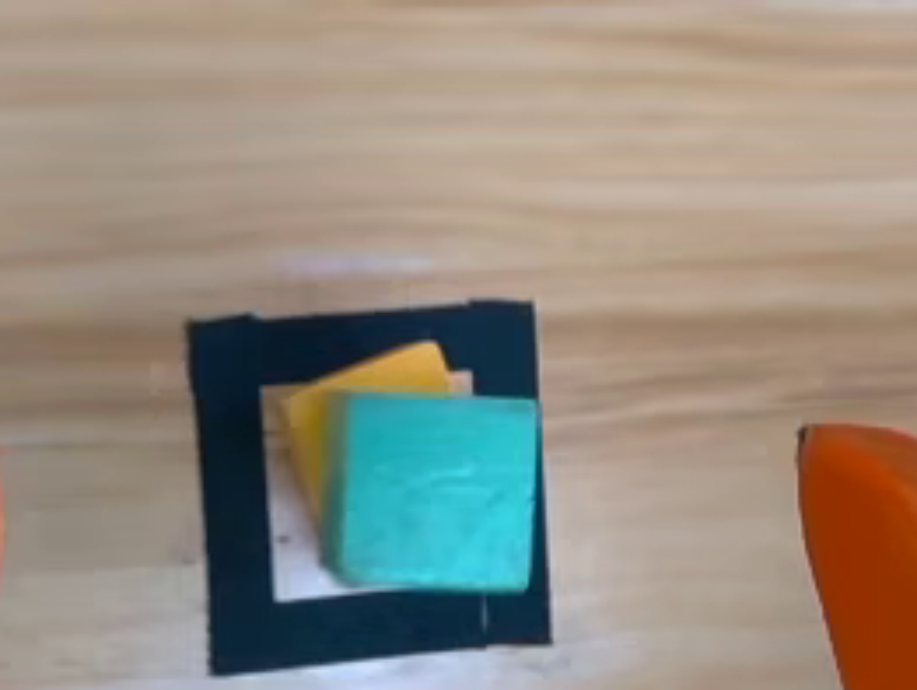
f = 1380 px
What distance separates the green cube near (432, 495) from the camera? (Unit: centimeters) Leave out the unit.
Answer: 28.5
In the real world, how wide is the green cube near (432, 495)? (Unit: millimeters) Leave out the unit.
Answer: 42
